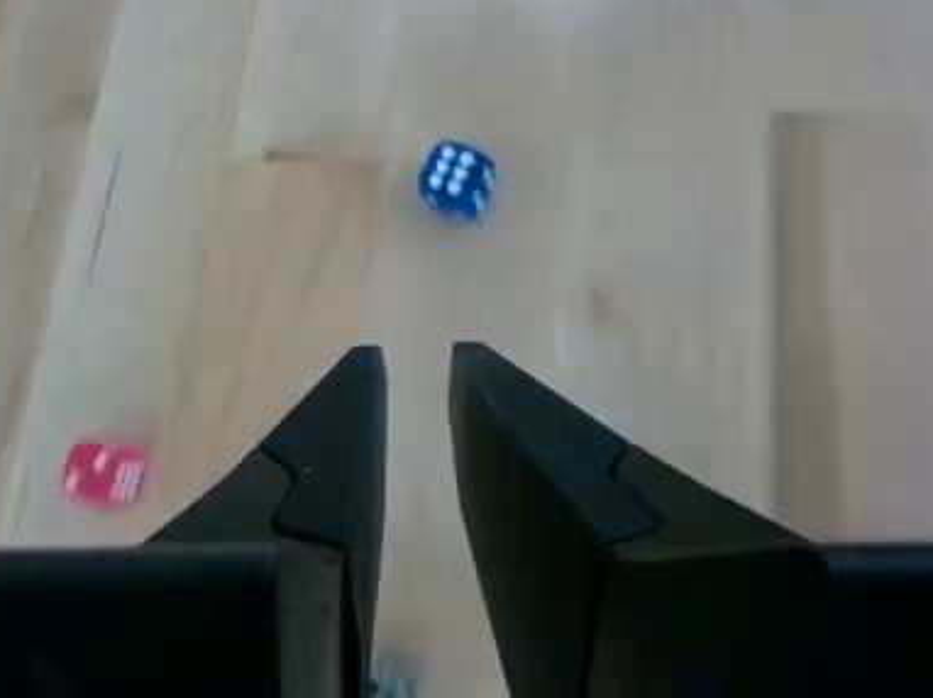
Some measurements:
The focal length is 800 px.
Q1. Does the small red die at pixel 103,469 span more than 0.3 in in width? True or false?
A1. True.

Q2. Which is it in the photo: is the small blue die at pixel 457,179 to the left or to the right of the small red die at pixel 103,469?
A2. right

Q3. On the screen, to get to the small blue die at pixel 457,179, which vertical direction does the small red die at pixel 103,469 need to take?
A3. up

